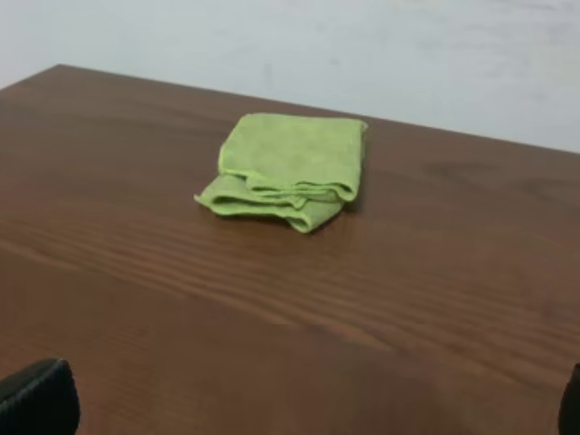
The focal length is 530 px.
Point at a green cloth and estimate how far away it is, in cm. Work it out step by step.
Pixel: (290, 157)
Edges: (218, 162), (359, 179)
Span in pixels = √((359 − 218)² + (179 − 162)²) = 142 px
Real span ≈ 11.7 cm
Depth = focal length × real span ÷ span in pixels = 530 × 11.7 ÷ 142 = 43.7 cm
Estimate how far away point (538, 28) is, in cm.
55.6
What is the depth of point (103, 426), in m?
0.272
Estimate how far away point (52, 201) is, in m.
0.442
